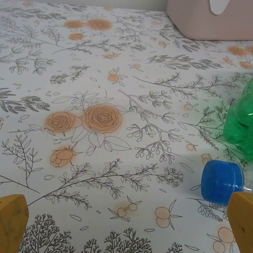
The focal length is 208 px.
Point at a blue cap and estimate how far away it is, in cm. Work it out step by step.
Location: (221, 182)
Endpoints: (201, 179), (243, 186)
Size in the image = √((243 − 201)² + (186 − 179)²) = 43 px
Physical size ≈ 2.8 cm
Depth = focal length × physical size / size in the image = 208 × 2.8 / 43 = 13.5 cm
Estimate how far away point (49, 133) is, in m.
0.191
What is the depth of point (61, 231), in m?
0.141
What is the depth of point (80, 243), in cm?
13.7
